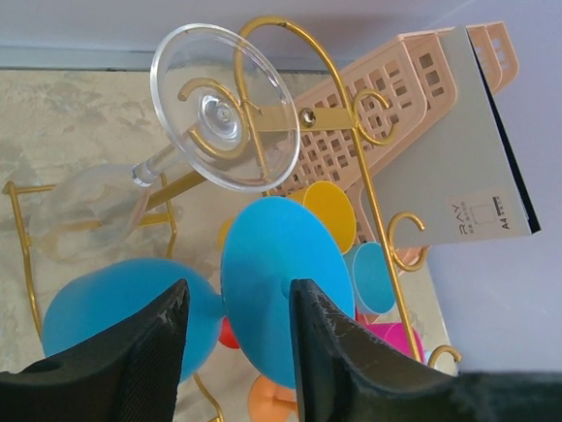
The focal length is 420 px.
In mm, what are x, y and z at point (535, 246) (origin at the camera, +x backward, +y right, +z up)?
(-746, 451, -64)

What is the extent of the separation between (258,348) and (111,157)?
0.401m

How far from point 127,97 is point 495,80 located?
0.496 m

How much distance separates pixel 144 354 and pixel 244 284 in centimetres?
6.1

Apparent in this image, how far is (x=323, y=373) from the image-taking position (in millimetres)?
95

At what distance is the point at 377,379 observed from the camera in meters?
0.066

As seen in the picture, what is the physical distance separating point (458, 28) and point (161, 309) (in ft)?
1.518

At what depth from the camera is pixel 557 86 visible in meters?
0.674

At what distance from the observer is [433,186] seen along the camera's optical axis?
52.8 cm

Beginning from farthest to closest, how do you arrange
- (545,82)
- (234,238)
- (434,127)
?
(545,82)
(434,127)
(234,238)

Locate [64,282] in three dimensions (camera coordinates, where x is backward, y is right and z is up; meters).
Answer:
(-0.418, -0.222, -0.073)

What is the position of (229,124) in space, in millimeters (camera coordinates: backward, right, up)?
(-168, -21, 35)

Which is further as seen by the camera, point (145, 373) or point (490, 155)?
point (490, 155)

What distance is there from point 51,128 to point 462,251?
752mm

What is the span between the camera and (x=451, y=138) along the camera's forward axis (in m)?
0.491

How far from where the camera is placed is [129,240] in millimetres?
468

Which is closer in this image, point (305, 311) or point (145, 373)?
point (145, 373)

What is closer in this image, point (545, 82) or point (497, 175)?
point (497, 175)

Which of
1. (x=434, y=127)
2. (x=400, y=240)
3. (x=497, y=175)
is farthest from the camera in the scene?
(x=400, y=240)

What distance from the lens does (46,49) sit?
0.461 meters

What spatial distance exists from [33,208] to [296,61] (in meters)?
0.501

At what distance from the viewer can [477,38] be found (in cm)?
58.5

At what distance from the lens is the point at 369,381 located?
0.202ft
